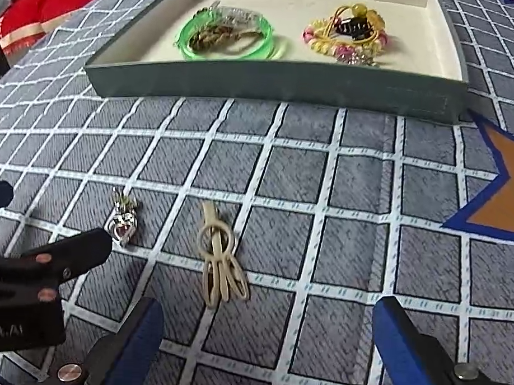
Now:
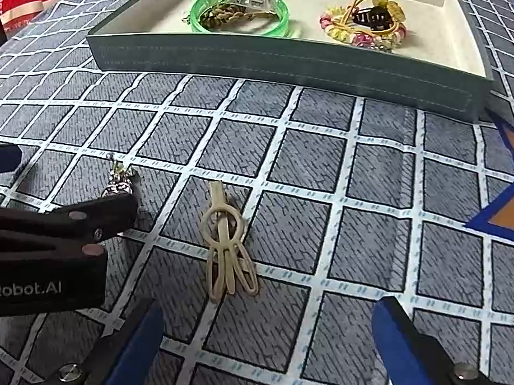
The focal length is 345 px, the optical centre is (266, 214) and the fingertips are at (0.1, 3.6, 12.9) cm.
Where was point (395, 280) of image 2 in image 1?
[373, 281]
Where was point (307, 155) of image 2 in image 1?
[292, 169]
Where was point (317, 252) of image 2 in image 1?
[302, 259]
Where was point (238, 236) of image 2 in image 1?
[230, 248]
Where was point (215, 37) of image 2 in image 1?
[203, 63]
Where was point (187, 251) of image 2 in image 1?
[185, 264]
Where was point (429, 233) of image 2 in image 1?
[406, 236]
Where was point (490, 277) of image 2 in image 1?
[468, 273]
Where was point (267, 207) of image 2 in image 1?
[255, 220]
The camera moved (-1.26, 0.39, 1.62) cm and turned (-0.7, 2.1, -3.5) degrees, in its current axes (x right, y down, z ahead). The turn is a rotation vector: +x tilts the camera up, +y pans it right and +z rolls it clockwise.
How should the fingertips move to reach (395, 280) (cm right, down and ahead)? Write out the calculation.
Same point in image 1: (373, 281)
Lens distortion: small
Without the rotation = (373, 281) rotated by (0.7, -2.1, 3.5) degrees = (355, 282)
Shift in x = 355 - 395 = -40 px
Pixels from centre = 355 - 266 = 89 px
Depth = (focal length * move right - pixels from centre * move ahead) / shift = (345 * (-1.26) - 89 * 1.62) / (-40) = (-434.7 - 144.18) / (-40) = -578.88 / (-40) = 14.5 cm
Right of the camera: about 5.8 cm
Down from the camera: about 2.9 cm
From the fingertips = (right, down, depth) - fingertips = (5.8, 2.9, 14.5) - (0.1, 3.6, 12.9) = (5.7, -0.7, 1.6) cm
Would the fingertips close on that exact spot? no
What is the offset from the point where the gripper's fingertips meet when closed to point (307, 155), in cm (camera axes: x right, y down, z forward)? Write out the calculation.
Same point in image 1: (292, 169)
Lens distortion: small
Without the rotation = (292, 169) rotated by (0.7, -2.1, 3.5) degrees = (282, 166)
Shift in x = 282 - 307 = -25 px
Pixels from centre = 282 - 266 = 16 px
Depth = (focal length * move right - pixels from centre * move ahead) / shift = (345 * (-1.26) - 16 * 1.62) / (-25) = (-434.7 - 25.92) / (-25) = -460.62 / (-25) = 18.4 cm
Right of the camera = (x - centre x) * depth / focal length = (307 - 266) * 18.4 / 345 = 2.2 cm
Down from the camera = (y - centre y) * depth / focal length = (155 - 214) * 18.4 / 345 = -3.1 cm
From the fingertips = (right, down, depth) - fingertips = (2.2, -3.1, 18.4) - (0.1, 3.6, 12.9) = (2.1, -6.7, 5.5) cm
Would the fingertips close on that exact spot? no
